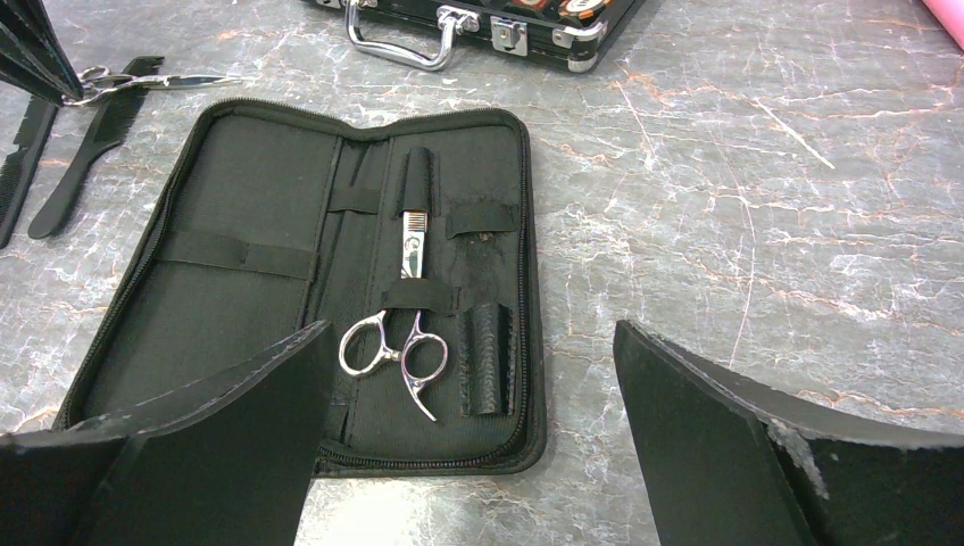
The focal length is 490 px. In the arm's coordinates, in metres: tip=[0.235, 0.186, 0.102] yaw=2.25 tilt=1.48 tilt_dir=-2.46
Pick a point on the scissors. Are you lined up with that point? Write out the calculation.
Scissors: at (416, 218)
Where the gripper would land if lowered straight down: (498, 412)
Gap right in the image ≈ -0.044 m
Gap up in the image ≈ 0.114 m
Image right, in the arm's axes = (cos(yaw), sin(yaw)) = (cos(2.25), sin(2.25)) = (-0.628, 0.778)
Image up, in the arm's axes = (-sin(yaw), cos(yaw)) = (-0.778, -0.628)
Move = gap right × image right + gap up × image up = -0.044 × (-0.628, 0.778) + 0.114 × (-0.778, -0.628) = (-0.061, -0.106) m
Goal = tip + move = (0.235, 0.186) + (-0.061, -0.106) = (0.174, 0.080) m
Length of the move = √((-0.061)² + (-0.106)²) = 0.122 m
Lined up (within 0.02 m)? 0.122 ≥ 0.02, so no
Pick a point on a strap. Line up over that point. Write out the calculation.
Strap: at (192, 247)
Where the gripper would land if lowered straight down: (498, 412)
Gap right in the image ≈ -0.156 m
Gap up in the image ≈ 0.086 m
Image right, in the arm's axes = (cos(yaw), sin(yaw)) = (cos(2.25), sin(2.25)) = (-0.628, 0.778)
Image up, in the arm's axes = (-sin(yaw), cos(yaw)) = (-0.778, -0.628)
Move = gap right × image right + gap up × image up = -0.156 × (-0.628, 0.778) + 0.086 × (-0.778, -0.628) = (0.031, -0.175) m
Goal = tip + move = (0.235, 0.186) + (0.031, -0.175) = (0.266, 0.011) m
Length of the move = √(0.031² + (-0.175)²) = 0.178 m
Already lined up (within 0.02 m)? 0.178 ≥ 0.02, so no
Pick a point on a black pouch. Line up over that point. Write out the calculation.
Black pouch: at (269, 255)
Where the gripper would land if lowered straight down: (498, 412)
Gap right in the image ≈ -0.122 m
Gap up in the image ≈ 0.091 m
Image right, in the arm's axes = (cos(yaw), sin(yaw)) = (cos(2.25), sin(2.25)) = (-0.628, 0.778)
Image up, in the arm's axes = (-sin(yaw), cos(yaw)) = (-0.778, -0.628)
Move = gap right × image right + gap up × image up = -0.122 × (-0.628, 0.778) + 0.091 × (-0.778, -0.628) = (0.006, -0.152) m
Goal = tip + move = (0.235, 0.186) + (0.006, -0.152) = (0.241, 0.034) m
Length of the move = √(0.006² + (-0.152)²) = 0.152 m
Already lined up (within 0.02 m)? 0.152 ≥ 0.02, so no
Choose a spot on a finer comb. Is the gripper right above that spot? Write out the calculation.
Finer comb: at (118, 110)
Where the gripper would land if lowered straight down: (498, 412)
Gap right in the image ≈ -0.304 m
Gap up in the image ≈ 0.265 m
Image right, in the arm's axes = (cos(yaw), sin(yaw)) = (cos(2.25), sin(2.25)) = (-0.628, 0.778)
Image up, in the arm's axes = (-sin(yaw), cos(yaw)) = (-0.778, -0.628)
Move = gap right × image right + gap up × image up = -0.304 × (-0.628, 0.778) + 0.265 × (-0.778, -0.628) = (-0.015, -0.403) m
Goal = tip + move = (0.235, 0.186) + (-0.015, -0.403) = (0.220, -0.217) m
Length of the move = √((-0.015)² + (-0.403)²) = 0.403 m
Lined up (within 0.02 m)? 0.403 ≥ 0.02, so no
